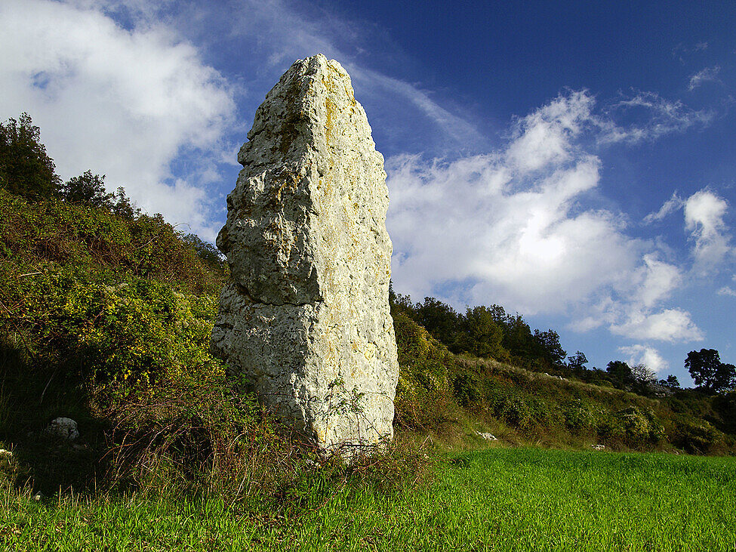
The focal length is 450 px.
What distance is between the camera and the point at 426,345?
16.6 m

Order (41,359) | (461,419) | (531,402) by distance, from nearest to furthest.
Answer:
(41,359), (461,419), (531,402)

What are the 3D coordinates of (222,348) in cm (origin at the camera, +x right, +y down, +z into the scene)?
(-172, 85, 530)

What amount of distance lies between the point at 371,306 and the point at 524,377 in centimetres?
1916

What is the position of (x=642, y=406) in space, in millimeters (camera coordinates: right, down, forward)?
(13704, 6516, 22762)

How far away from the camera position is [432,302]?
2783 cm

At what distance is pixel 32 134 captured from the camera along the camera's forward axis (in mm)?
16684

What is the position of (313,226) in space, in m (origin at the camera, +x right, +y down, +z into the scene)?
(-0.62, -0.56, 5.10)

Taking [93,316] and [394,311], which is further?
[394,311]

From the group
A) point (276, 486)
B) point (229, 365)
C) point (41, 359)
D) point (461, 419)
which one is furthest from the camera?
point (461, 419)

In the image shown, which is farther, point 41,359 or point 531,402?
point 531,402

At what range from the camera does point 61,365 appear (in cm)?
787

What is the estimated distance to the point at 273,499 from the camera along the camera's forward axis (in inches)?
159

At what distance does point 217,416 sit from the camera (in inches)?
174

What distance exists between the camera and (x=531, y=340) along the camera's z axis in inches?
1258

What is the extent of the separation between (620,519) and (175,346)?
6749 millimetres

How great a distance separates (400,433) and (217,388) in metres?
2.45

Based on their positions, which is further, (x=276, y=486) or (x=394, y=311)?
(x=394, y=311)

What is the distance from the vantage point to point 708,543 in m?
4.17

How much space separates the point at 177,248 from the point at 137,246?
1.03 m

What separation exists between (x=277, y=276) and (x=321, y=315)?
65 cm

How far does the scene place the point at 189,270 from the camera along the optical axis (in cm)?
1286

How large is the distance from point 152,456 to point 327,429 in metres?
1.72
